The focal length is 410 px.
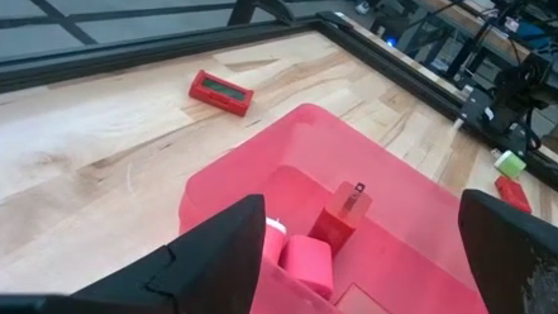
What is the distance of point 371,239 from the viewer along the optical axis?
0.367m

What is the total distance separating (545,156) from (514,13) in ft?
4.958

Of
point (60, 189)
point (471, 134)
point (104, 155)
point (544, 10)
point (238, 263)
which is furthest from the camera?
point (544, 10)

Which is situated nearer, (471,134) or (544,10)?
(471,134)

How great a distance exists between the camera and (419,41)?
7.925ft

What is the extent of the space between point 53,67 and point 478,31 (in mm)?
1789

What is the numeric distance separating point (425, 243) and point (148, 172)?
0.250m

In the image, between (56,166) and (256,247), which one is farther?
(56,166)

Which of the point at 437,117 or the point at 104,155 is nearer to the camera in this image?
the point at 104,155

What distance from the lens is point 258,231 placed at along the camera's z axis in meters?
0.099

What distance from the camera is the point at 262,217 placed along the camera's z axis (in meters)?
0.101

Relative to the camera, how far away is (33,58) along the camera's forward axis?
1.201ft

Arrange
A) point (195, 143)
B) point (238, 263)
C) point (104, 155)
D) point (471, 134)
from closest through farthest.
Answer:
point (238, 263), point (104, 155), point (195, 143), point (471, 134)

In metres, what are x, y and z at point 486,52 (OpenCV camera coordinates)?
(0.967, -0.487, 1.787)

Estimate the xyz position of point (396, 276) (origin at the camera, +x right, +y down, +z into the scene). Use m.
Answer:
(0.101, 0.102, 0.344)

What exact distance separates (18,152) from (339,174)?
0.252 meters

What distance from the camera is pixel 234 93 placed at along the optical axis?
1.458 ft

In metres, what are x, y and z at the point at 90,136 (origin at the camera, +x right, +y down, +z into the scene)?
(-0.147, -0.017, 0.342)

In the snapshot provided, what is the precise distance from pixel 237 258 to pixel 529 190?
24.80 inches

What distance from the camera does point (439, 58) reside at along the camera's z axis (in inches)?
103.56

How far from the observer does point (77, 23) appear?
2170 millimetres

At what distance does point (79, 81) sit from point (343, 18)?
589 millimetres

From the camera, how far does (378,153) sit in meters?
0.363
